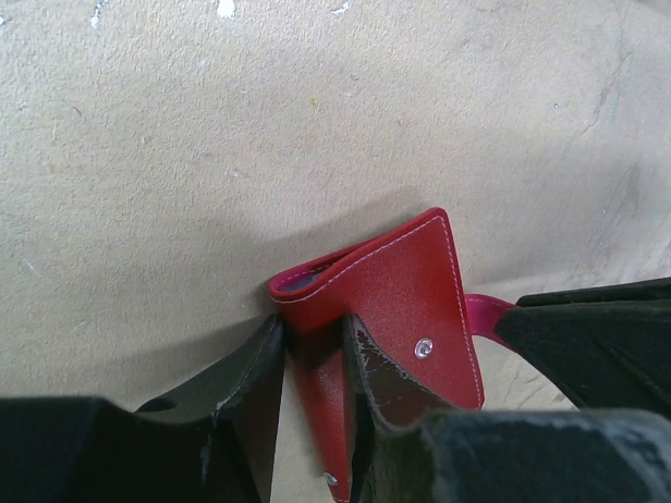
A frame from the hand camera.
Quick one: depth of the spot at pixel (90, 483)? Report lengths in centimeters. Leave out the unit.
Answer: 3.3
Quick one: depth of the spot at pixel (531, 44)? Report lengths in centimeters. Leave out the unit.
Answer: 17.5
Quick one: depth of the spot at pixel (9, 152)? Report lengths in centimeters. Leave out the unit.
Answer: 10.2
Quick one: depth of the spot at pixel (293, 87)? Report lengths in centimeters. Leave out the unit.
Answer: 13.2
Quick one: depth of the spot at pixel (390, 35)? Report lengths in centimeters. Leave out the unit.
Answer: 14.3
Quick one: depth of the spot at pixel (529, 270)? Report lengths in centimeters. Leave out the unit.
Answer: 21.8
